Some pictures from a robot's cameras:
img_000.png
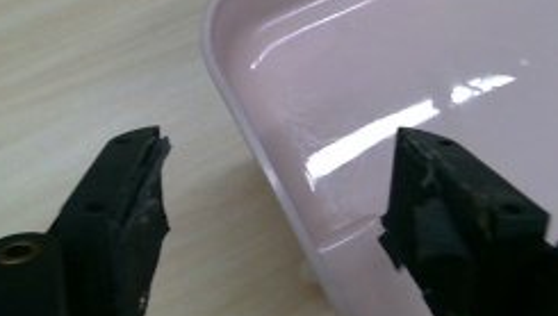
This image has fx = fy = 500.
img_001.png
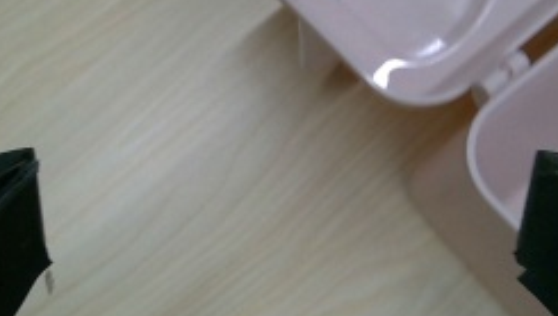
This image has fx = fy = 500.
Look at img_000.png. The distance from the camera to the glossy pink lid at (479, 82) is 22 cm.
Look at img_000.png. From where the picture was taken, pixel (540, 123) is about 22 cm away.
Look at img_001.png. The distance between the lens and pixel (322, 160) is 32 cm.
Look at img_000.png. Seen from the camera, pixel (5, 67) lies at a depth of 22 cm.
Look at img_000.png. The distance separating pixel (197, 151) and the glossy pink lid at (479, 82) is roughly 13 cm.
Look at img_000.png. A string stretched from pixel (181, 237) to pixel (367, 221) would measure 8 cm.
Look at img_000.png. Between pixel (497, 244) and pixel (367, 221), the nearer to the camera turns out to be pixel (497, 244).
